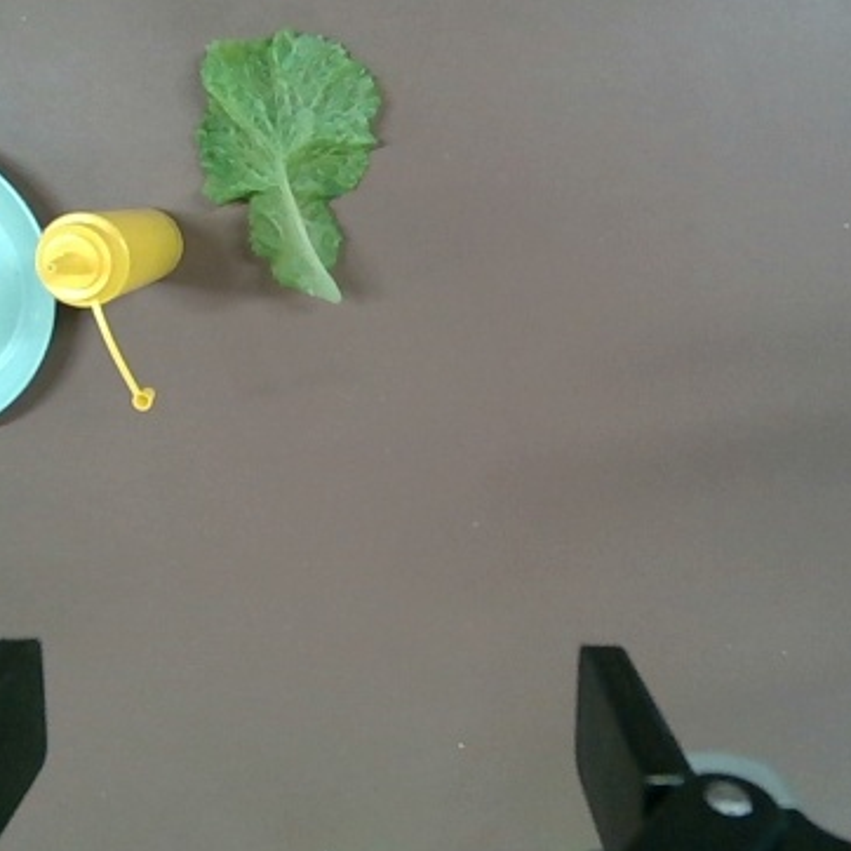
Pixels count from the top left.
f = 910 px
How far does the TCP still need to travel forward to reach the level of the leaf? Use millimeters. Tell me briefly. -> Around 418 mm to go.
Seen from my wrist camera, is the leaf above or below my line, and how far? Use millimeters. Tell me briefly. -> A correction of 132 mm up.
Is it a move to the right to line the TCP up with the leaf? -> no
